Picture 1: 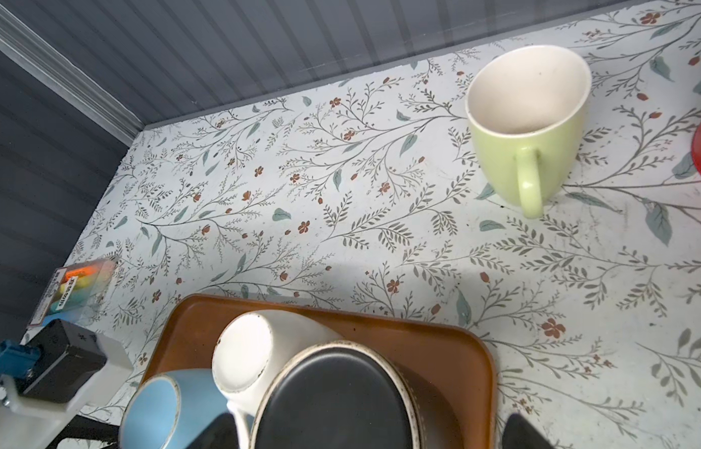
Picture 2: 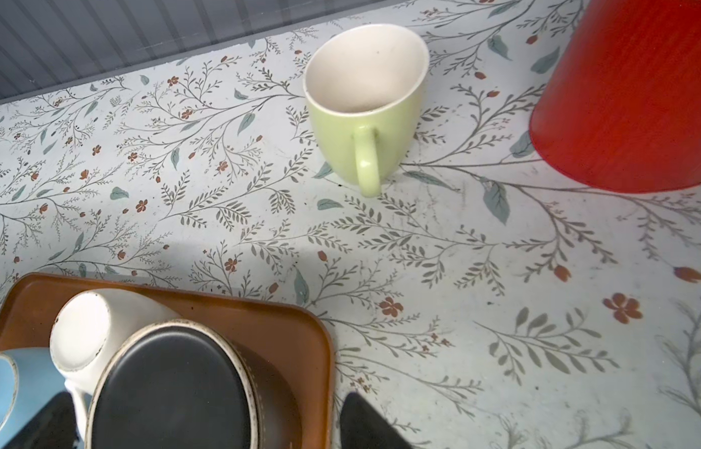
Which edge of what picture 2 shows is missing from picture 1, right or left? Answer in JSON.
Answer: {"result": "right"}
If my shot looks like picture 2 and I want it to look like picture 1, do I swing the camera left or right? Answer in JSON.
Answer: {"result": "left"}
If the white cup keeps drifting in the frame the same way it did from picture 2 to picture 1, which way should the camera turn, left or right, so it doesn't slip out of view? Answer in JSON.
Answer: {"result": "right"}
